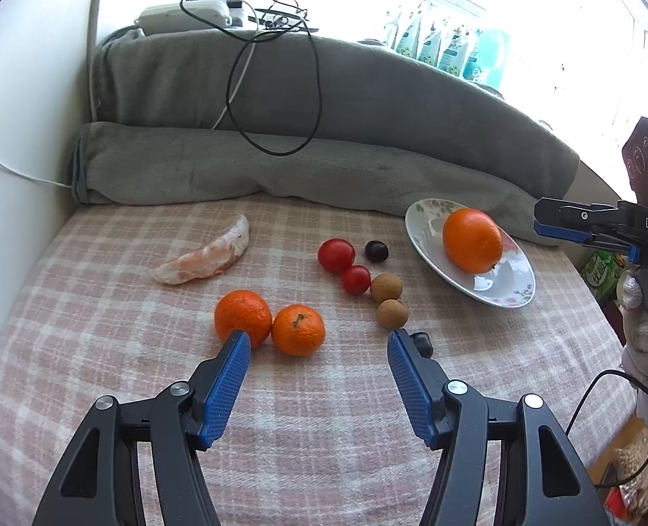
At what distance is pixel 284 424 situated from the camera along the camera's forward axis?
0.150 metres

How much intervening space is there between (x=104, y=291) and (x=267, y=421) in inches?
6.97

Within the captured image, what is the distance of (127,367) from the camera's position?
0.488 feet

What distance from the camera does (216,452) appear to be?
12.8 cm

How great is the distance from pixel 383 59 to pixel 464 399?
338 mm

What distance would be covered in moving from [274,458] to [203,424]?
9.9cm

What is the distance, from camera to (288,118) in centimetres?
30.0

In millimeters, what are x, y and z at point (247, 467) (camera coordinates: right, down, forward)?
(-44, 121, 126)

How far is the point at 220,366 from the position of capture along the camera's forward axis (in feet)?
0.295

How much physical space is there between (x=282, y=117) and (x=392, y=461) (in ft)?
1.170

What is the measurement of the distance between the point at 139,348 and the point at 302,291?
5.60 inches

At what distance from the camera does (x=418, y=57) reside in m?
0.558

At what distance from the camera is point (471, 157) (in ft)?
1.142

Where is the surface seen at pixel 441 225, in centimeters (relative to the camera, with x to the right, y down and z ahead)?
(14.9, -4.7, 32.5)

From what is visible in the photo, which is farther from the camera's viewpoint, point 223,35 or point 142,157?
point 142,157

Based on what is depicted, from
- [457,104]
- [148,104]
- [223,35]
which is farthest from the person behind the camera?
[457,104]

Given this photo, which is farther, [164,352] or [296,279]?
[296,279]

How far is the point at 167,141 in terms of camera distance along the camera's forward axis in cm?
27.0

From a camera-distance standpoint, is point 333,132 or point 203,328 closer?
point 203,328

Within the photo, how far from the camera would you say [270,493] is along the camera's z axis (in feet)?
0.379

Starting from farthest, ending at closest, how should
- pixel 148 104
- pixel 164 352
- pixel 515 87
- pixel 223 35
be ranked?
1. pixel 515 87
2. pixel 148 104
3. pixel 223 35
4. pixel 164 352

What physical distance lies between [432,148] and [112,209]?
42.7 centimetres

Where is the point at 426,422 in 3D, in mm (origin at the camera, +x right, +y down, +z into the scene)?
(30, 46, 66)
